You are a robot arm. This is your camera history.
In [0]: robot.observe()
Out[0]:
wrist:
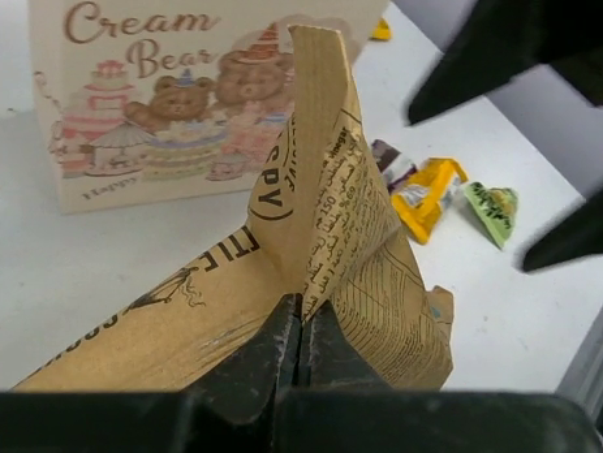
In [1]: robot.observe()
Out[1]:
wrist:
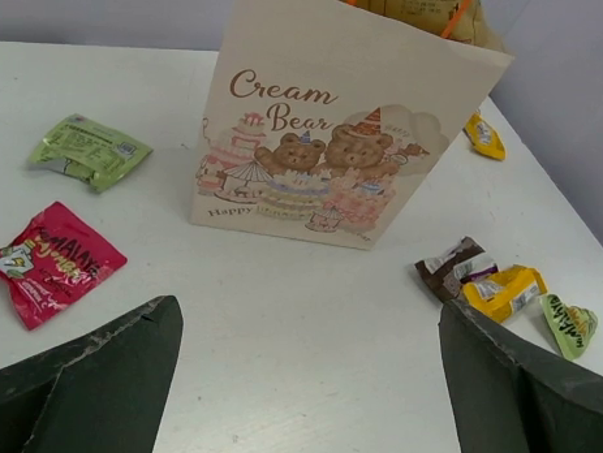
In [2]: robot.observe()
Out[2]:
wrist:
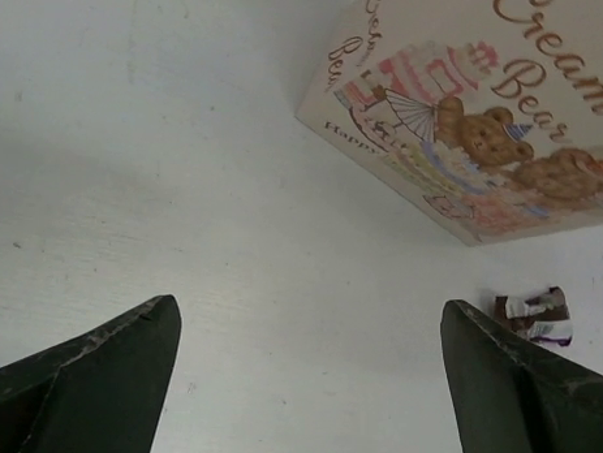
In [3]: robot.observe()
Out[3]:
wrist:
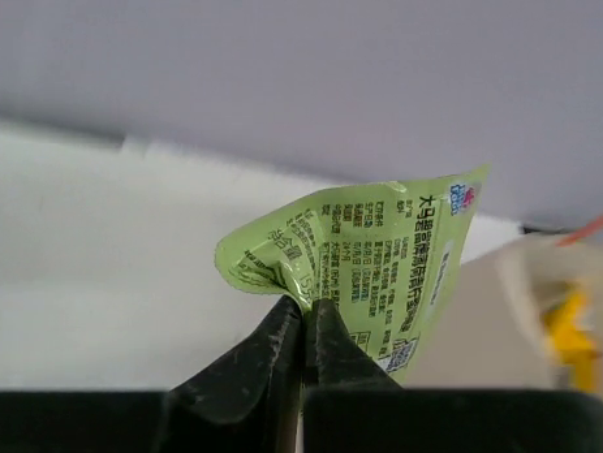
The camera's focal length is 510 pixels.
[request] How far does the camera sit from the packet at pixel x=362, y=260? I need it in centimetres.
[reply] The packet at pixel x=362, y=260 sits 15.0 cm from the camera.
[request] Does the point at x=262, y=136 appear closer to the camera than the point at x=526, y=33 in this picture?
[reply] No.
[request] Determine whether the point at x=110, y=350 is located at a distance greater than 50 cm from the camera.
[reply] No.
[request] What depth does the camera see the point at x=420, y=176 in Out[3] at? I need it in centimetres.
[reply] The depth at the point at x=420, y=176 in Out[3] is 60.1 cm.
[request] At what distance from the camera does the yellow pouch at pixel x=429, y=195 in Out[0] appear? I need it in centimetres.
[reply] The yellow pouch at pixel x=429, y=195 in Out[0] appears at a camera distance of 56.2 cm.
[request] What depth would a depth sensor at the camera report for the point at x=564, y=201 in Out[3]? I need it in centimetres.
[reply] The camera sees the point at x=564, y=201 in Out[3] at a depth of 71.5 cm.
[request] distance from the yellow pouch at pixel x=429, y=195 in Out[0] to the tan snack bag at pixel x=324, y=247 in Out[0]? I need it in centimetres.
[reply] The distance separating the yellow pouch at pixel x=429, y=195 in Out[0] and the tan snack bag at pixel x=324, y=247 in Out[0] is roughly 45.2 cm.
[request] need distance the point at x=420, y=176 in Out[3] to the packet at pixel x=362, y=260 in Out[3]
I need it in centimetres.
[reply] Between the point at x=420, y=176 in Out[3] and the packet at pixel x=362, y=260 in Out[3], the distance is 47.2 cm.
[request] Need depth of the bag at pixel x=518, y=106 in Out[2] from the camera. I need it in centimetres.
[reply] The bag at pixel x=518, y=106 in Out[2] is at a depth of 27.7 cm.
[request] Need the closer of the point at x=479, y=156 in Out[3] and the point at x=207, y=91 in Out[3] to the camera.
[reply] Measured from the camera, the closer of the point at x=479, y=156 in Out[3] and the point at x=207, y=91 in Out[3] is the point at x=207, y=91 in Out[3].
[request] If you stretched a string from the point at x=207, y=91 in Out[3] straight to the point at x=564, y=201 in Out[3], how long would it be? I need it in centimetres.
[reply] The vector from the point at x=207, y=91 in Out[3] to the point at x=564, y=201 in Out[3] has a length of 54.1 cm.
